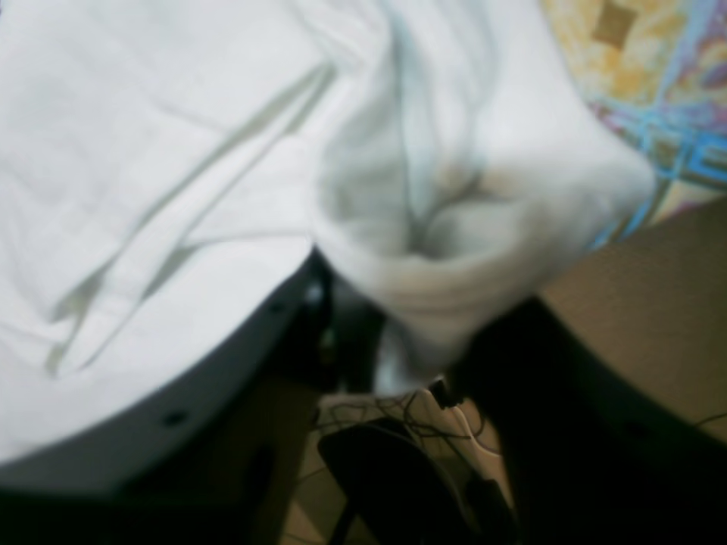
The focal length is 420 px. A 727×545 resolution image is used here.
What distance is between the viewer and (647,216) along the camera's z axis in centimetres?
8.0

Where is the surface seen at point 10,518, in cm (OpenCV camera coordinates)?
(-3.2, 2.3, 4.1)

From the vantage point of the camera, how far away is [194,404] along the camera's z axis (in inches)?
2.49

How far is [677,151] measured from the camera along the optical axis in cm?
8.3

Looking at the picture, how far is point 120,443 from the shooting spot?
0.055 meters

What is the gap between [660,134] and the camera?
83 millimetres

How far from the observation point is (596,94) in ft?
0.271

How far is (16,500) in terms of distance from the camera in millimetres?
41

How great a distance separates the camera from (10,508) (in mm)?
41

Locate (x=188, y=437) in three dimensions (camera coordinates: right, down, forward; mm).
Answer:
(-22, 22, 56)

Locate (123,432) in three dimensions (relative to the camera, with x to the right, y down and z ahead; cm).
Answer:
(-3.1, 2.1, 5.8)

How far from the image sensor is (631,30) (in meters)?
0.079
